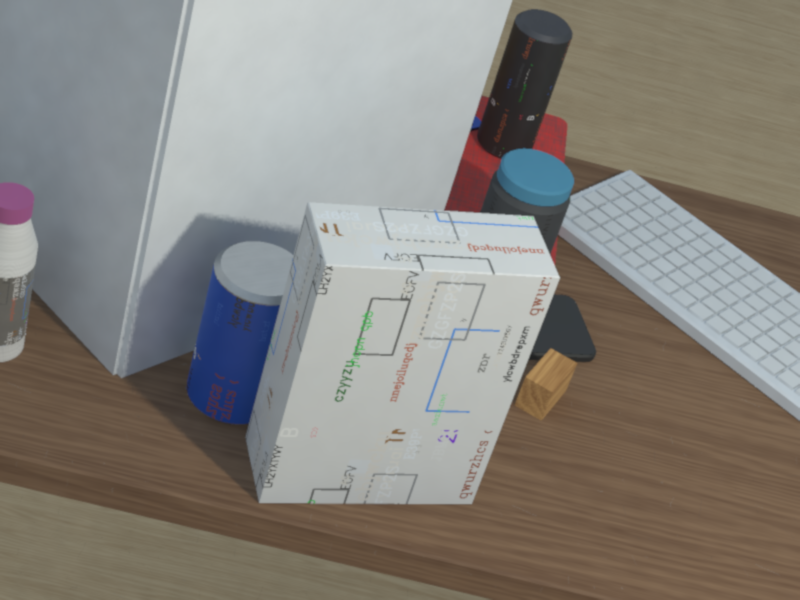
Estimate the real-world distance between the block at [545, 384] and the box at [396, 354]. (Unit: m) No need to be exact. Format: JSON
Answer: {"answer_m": 0.2}
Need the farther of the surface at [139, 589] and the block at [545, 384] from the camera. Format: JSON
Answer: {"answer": "surface at [139, 589]"}
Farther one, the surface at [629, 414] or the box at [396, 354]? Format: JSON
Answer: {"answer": "surface at [629, 414]"}
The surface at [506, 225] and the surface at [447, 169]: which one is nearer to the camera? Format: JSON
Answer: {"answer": "surface at [506, 225]"}
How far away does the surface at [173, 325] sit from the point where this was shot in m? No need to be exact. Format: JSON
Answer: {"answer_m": 1.2}
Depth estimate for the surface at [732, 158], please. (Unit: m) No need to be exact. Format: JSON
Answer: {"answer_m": 3.4}
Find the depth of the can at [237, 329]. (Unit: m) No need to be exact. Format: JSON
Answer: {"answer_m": 1.2}
